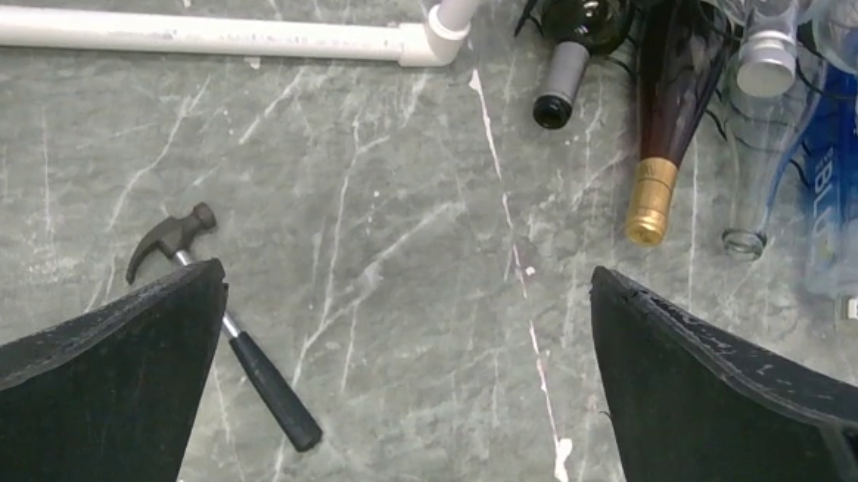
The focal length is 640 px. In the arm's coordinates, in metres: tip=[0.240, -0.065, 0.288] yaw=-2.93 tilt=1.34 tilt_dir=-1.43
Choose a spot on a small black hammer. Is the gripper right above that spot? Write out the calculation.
Small black hammer: pixel (251, 363)
Where the gripper would land: (287, 414)
Gap right in the picture ≈ -0.025 m
Gap up in the picture ≈ 0.028 m
Picture right, in the arm's axes = (cos(yaw), sin(yaw)) = (cos(-2.93), sin(-2.93)) = (-0.978, -0.210)
Picture up, in the arm's axes = (-sin(yaw), cos(yaw)) = (0.210, -0.978)
Move = gap right × picture right + gap up × picture up = -0.025 × (-0.978, -0.210) + 0.028 × (0.210, -0.978) = (0.030, -0.022) m
Target = tip + move = (0.240, -0.065) + (0.030, -0.022) = (0.270, -0.087) m
Distance to move = √(0.030² + (-0.022)²) = 0.037 m
Lined up (within 0.02 m)? 0.037 ≥ 0.02, so no
